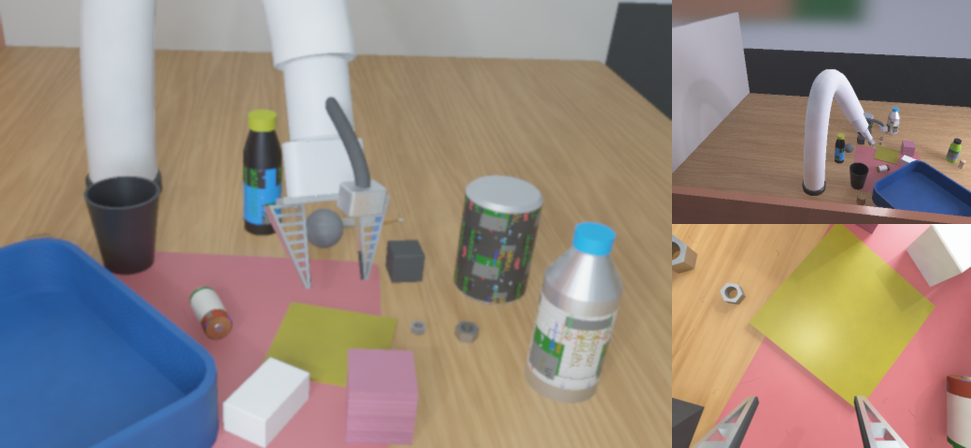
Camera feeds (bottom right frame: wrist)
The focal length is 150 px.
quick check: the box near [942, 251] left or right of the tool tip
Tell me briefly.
With respect to the fingers, the box near [942, 251] is located on the right.
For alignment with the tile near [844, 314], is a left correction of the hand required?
No
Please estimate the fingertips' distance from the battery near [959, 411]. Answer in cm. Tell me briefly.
The gap from the gripper tips to the battery near [959, 411] is around 10.9 centimeters.
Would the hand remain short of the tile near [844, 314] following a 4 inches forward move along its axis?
No
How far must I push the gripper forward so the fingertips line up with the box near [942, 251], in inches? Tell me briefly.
Looking down the gripper's axis, the fingertips are behind the box near [942, 251] by 2.2 inches.
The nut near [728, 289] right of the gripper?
No
